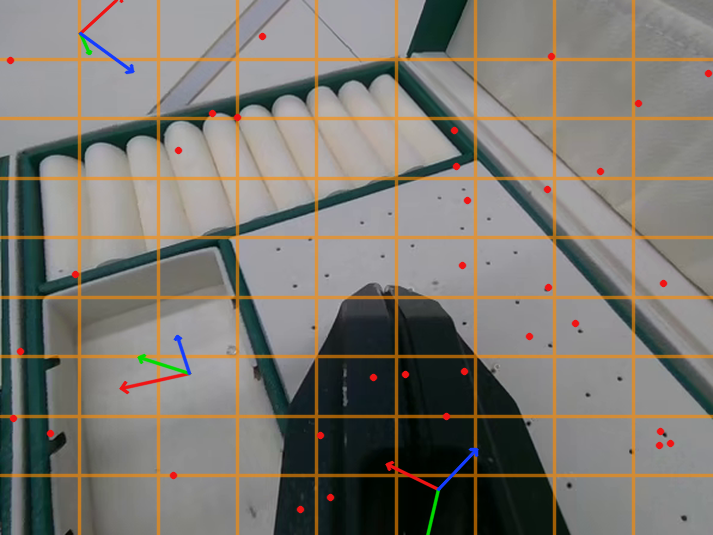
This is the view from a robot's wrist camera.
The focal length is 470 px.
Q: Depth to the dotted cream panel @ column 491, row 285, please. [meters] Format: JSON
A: {"estimate_m": 0.13}
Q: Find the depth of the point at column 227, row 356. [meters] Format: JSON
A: {"estimate_m": 0.13}
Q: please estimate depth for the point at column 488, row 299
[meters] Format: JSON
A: {"estimate_m": 0.13}
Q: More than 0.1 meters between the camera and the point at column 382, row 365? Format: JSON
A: {"estimate": false}
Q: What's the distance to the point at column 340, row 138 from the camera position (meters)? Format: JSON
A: {"estimate_m": 0.18}
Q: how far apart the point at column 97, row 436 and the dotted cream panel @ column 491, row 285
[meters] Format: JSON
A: {"estimate_m": 0.11}
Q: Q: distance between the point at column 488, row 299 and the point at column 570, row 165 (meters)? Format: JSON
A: {"estimate_m": 0.06}
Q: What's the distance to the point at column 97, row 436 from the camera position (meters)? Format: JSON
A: {"estimate_m": 0.12}
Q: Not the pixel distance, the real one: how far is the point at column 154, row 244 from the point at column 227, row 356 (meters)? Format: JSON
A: {"estimate_m": 0.04}
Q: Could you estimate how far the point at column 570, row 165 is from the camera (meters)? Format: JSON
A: {"estimate_m": 0.16}
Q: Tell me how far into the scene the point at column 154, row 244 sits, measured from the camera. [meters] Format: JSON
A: {"estimate_m": 0.14}
